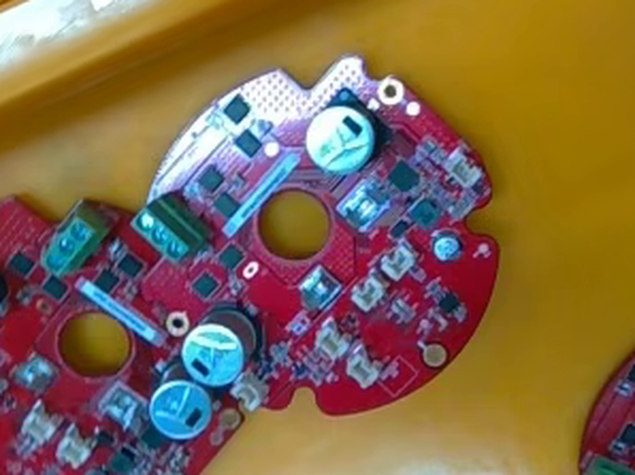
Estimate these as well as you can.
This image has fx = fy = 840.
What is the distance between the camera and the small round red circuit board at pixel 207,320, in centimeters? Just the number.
22

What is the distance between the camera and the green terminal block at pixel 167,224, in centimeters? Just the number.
21

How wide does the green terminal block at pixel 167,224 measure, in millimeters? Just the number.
16

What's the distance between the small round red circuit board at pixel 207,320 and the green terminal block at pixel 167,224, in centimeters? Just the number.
3

